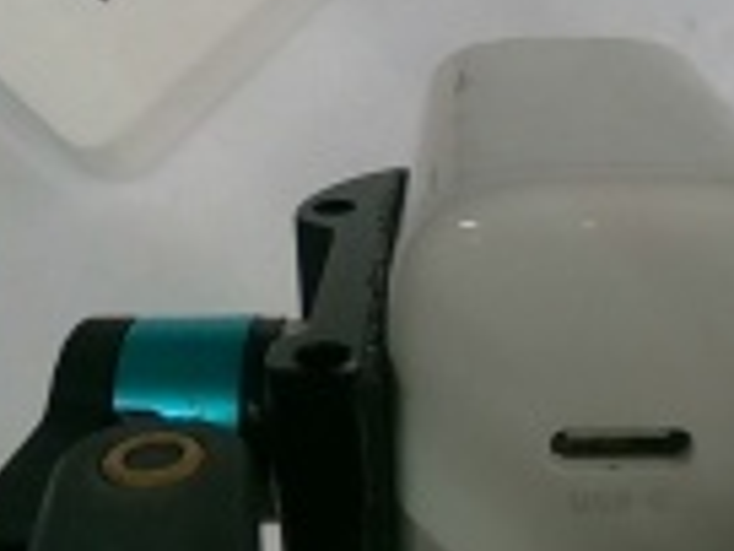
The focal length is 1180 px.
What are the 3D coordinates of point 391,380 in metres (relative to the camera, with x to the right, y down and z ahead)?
(0.002, 0.008, 0.086)

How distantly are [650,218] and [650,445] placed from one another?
17 mm

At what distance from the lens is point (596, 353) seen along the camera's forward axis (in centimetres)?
8.2

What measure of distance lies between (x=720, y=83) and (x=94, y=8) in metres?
0.143

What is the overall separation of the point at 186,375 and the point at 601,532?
33mm

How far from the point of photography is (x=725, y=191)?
0.080 metres

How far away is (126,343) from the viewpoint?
92 mm

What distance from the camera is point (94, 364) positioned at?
0.091 metres

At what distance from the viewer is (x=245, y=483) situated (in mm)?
72

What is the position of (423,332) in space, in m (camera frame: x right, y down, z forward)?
(0.004, 0.004, 0.083)

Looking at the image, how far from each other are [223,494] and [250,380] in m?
0.019

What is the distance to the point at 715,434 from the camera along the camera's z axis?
0.083m

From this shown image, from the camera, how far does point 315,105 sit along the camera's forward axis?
274 mm

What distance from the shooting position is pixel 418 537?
0.088 metres

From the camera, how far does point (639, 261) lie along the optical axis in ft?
0.262

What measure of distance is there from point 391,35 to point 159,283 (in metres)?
0.079

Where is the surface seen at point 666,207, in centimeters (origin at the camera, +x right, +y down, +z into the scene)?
(2.1, -0.5, 8.0)
